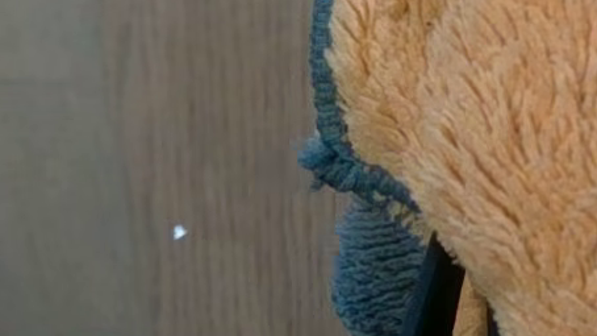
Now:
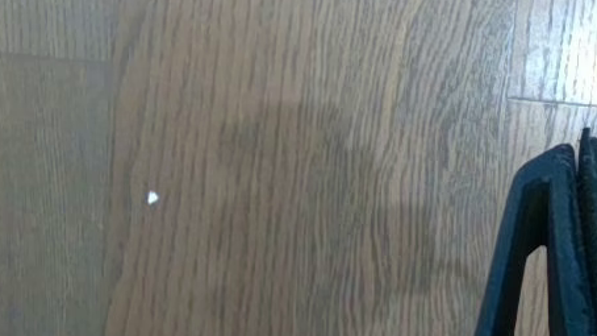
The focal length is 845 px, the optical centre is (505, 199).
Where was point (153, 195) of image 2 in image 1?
[179, 229]
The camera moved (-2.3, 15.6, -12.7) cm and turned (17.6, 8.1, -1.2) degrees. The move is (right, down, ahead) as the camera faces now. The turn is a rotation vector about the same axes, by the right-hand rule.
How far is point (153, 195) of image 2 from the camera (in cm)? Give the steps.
In image 1: (179, 229)
Lens distortion: small
Corrected for the turn = (179, 229) rotated by (-17.6, -8.1, 1.2) degrees = (2, 504)
Parallax in y = 504 - 195 = 309 px
Pixels from centre = 504 - 199 = 305 px
Depth = (focal length × move down - pixels from centre × move ahead) / parallax = (845 × 15.6 - 305 × (-12.7)) / 309 = (13182 - (-3873.5)) / 309 = 17055.5 / 309 = 55.2 cm
